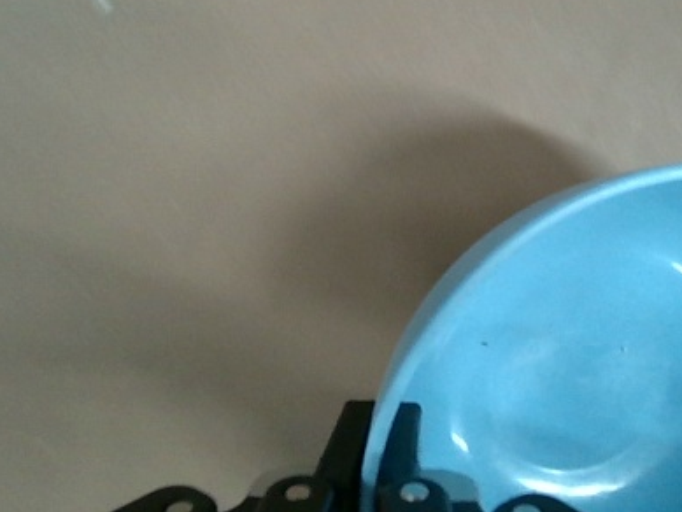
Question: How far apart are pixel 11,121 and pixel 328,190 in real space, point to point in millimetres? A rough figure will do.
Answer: 83 mm

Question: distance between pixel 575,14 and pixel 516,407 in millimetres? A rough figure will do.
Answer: 109 mm

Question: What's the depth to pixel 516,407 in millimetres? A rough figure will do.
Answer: 183 mm

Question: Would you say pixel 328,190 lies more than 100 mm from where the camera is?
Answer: yes

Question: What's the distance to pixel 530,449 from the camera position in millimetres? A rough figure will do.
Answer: 185 mm

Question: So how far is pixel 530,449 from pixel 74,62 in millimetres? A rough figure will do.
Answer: 158 mm

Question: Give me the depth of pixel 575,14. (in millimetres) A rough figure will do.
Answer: 178 mm

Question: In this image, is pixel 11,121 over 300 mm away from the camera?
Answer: no

